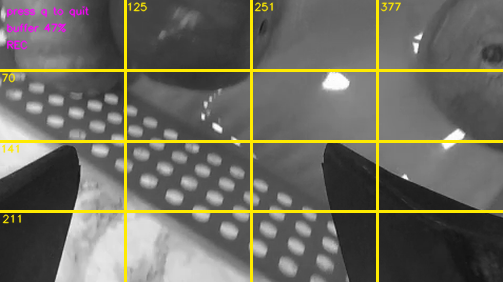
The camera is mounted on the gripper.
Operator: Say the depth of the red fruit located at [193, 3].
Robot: 16.7cm.
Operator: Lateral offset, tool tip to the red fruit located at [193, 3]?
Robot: Left by 0.3cm.
